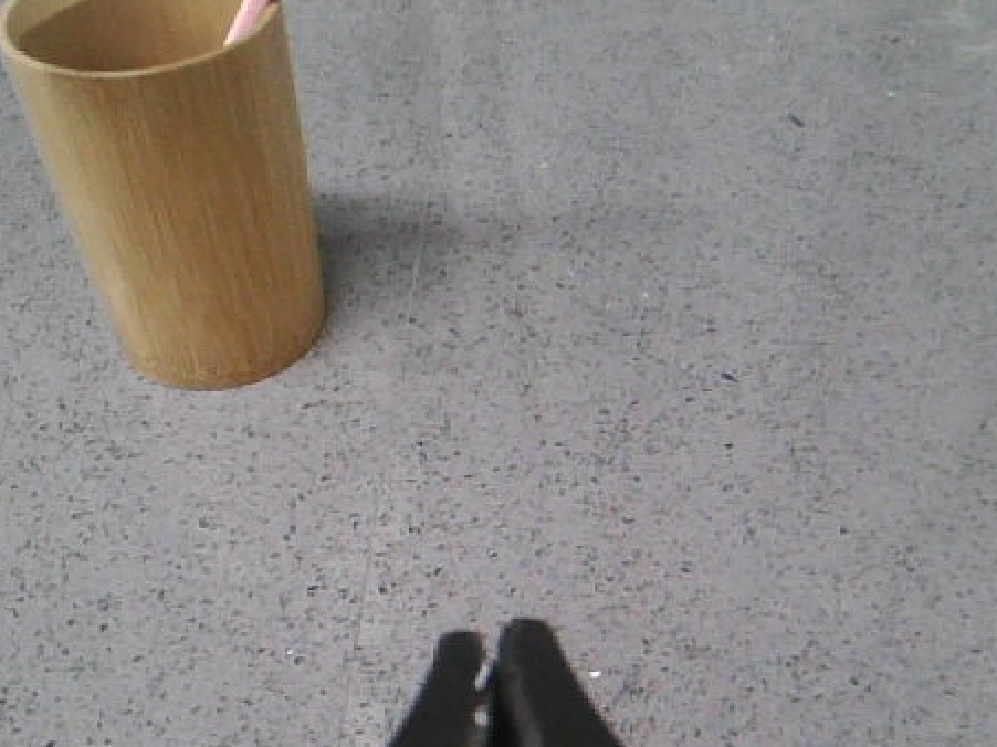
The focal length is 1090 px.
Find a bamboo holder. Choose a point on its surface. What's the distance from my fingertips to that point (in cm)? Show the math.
Where the fingertips would meet: at (520, 710), depth ≈ 11.7 cm
Bamboo holder: at (169, 138), depth ≈ 31.2 cm
Ahead = object depth - fingertip depth = 31.2 - 11.7 = 19.5 cm
Right of the fingertips ≈ -9.5 cm
Down from the fingertips ≈ -11.0 cm
Distance = √(ahead² + right² + down²) = √(19.5² + (-9.5)² + (-11.0)²) = 24.3 cm
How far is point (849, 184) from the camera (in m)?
0.478
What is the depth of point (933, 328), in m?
0.418
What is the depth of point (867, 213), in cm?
46.5
